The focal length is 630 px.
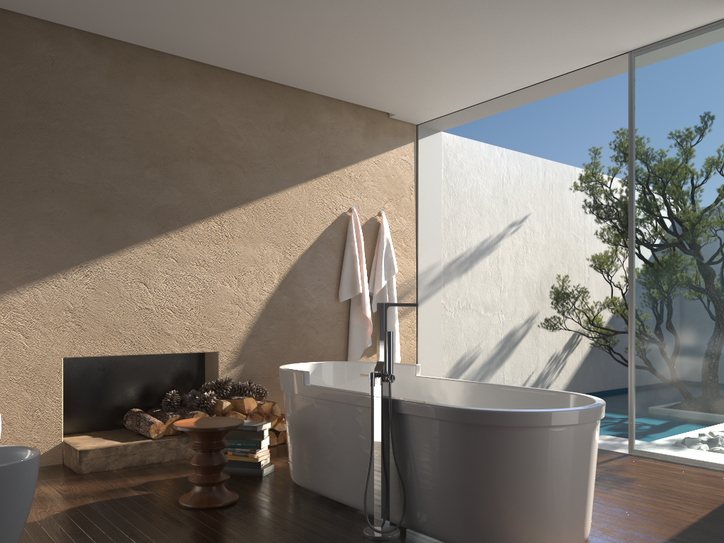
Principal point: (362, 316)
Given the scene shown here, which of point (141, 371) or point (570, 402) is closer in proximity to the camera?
point (570, 402)

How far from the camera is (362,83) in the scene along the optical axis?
208 inches

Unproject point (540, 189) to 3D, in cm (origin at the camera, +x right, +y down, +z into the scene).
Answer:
(221, -158, 776)

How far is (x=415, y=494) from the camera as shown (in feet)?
9.44

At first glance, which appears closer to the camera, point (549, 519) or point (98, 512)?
point (549, 519)

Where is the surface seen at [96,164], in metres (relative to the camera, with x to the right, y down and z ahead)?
(-1.90, -1.09, 4.47)

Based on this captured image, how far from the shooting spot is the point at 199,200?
16.3ft

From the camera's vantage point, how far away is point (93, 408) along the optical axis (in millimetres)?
4682

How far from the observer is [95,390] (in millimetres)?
4690

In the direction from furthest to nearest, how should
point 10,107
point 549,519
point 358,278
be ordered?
point 358,278, point 10,107, point 549,519

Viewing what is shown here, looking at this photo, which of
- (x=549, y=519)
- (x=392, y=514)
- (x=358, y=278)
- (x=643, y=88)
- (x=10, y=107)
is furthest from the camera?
(x=358, y=278)

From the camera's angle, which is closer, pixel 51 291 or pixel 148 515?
pixel 148 515

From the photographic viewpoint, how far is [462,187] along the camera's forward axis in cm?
687

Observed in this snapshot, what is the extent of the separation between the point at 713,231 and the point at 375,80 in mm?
2847

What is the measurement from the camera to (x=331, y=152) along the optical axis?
5.76 m

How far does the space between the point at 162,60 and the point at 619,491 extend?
4.39 metres

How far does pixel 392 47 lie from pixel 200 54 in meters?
1.45

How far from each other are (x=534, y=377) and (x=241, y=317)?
160 inches

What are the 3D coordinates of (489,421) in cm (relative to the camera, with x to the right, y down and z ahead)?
(52, 43, 256)

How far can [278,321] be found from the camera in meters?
5.41

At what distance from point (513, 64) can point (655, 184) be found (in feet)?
4.71

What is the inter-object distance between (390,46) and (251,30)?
3.30 ft

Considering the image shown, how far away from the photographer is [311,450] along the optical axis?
11.6 ft
